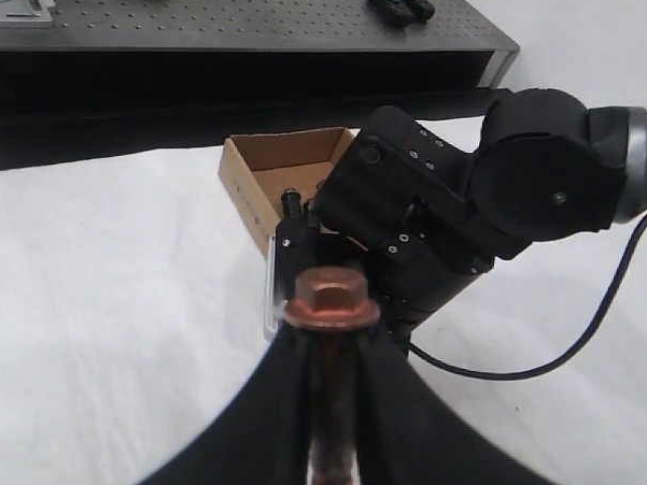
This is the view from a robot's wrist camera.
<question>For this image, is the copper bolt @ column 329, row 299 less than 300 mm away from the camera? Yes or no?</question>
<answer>Yes.</answer>
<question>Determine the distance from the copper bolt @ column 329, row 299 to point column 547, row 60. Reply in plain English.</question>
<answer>The distance of the copper bolt @ column 329, row 299 from point column 547, row 60 is about 869 mm.</answer>
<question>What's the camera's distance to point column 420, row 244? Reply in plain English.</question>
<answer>The scene depth at point column 420, row 244 is 284 mm.</answer>
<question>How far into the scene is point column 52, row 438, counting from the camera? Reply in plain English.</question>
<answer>Looking through the camera, point column 52, row 438 is about 351 mm away.</answer>
